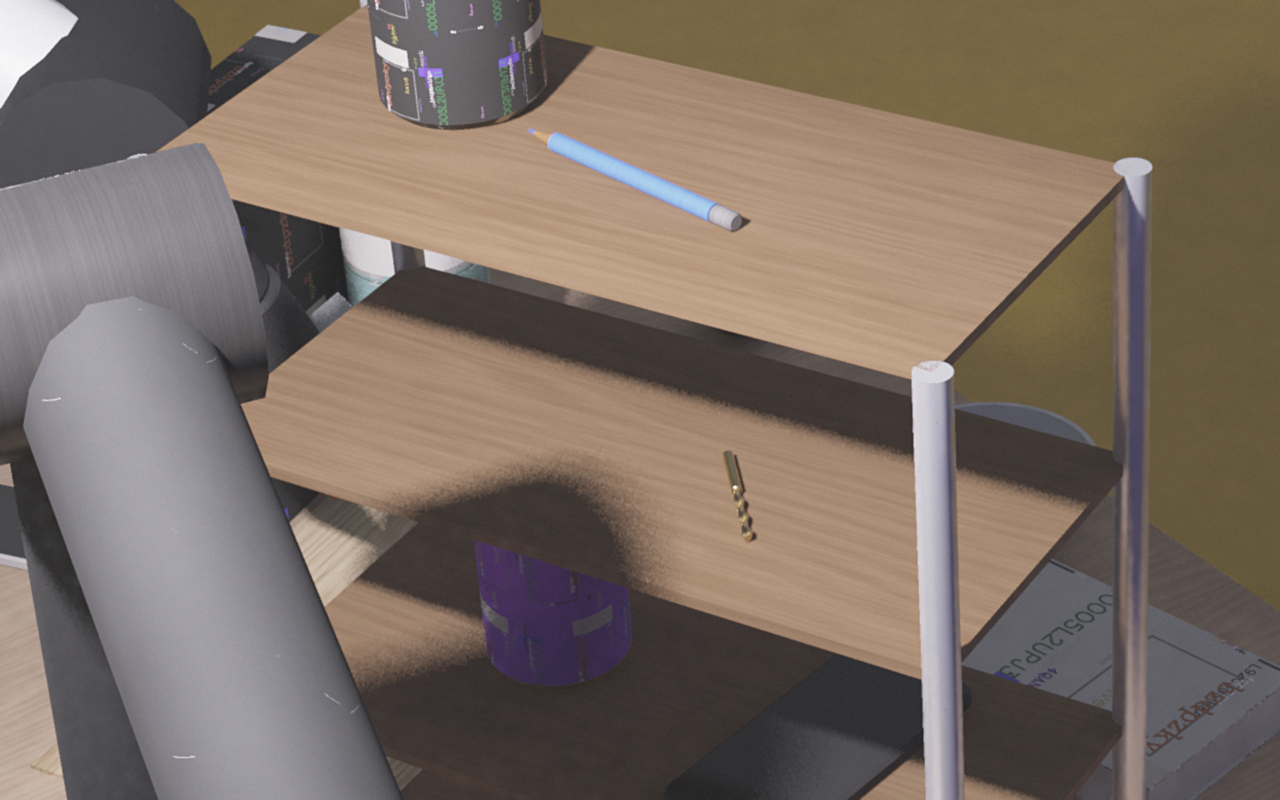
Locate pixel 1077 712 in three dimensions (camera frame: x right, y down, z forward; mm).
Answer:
(213, 152, 1711)

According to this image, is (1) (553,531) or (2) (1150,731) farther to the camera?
(2) (1150,731)

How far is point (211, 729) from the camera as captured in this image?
3.714ft

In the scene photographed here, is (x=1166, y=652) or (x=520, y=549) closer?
(x=520, y=549)

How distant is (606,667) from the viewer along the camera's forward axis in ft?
5.759

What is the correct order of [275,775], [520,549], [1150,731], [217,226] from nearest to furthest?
1. [275,775]
2. [217,226]
3. [520,549]
4. [1150,731]

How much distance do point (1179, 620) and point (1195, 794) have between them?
0.395ft

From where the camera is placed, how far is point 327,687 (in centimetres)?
114.7

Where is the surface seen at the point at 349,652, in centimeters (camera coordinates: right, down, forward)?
(-14.9, 12.9, 179.4)

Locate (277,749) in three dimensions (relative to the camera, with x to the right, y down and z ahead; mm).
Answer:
(-116, 112, 1123)

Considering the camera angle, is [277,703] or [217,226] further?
[217,226]

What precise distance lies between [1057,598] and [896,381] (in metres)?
0.302

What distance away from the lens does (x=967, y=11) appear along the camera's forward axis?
437.0 cm

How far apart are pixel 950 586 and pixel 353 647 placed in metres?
0.438

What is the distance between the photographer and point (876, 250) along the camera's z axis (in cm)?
149.6

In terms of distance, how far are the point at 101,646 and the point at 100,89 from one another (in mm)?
458

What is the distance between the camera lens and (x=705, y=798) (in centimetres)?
166.2

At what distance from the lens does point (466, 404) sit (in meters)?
1.700

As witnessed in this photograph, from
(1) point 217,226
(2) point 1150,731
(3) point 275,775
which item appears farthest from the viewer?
(2) point 1150,731

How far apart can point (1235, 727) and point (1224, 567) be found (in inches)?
57.44

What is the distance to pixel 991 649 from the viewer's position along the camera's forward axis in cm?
197.2

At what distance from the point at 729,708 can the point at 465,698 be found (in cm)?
13.3

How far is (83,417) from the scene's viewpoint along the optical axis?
1211mm
